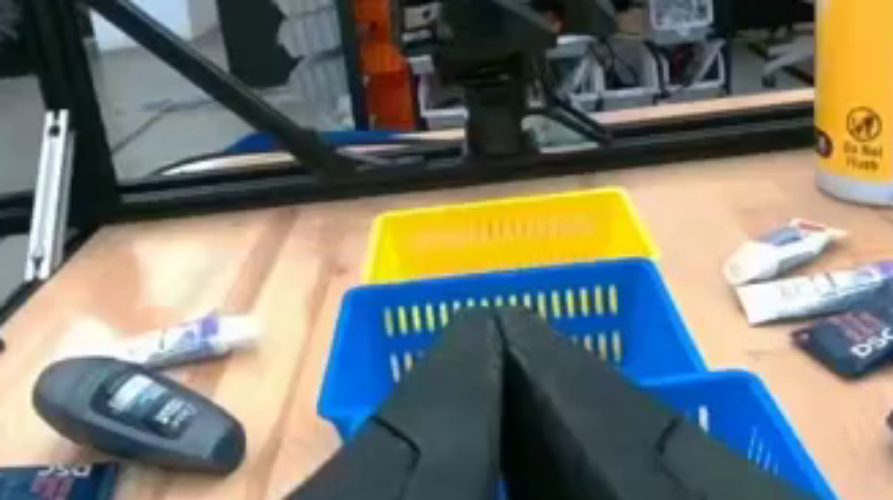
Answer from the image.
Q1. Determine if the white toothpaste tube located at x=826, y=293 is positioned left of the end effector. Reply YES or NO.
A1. NO.

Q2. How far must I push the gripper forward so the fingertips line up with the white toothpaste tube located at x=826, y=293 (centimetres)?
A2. 32.3

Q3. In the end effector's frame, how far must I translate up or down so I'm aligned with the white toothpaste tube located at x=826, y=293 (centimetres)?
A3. 15.9 down

